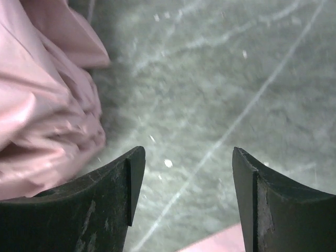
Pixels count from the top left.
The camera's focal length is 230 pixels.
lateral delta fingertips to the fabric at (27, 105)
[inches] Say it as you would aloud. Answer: left four inches
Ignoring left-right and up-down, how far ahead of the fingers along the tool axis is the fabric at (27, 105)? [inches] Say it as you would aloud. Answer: one inch
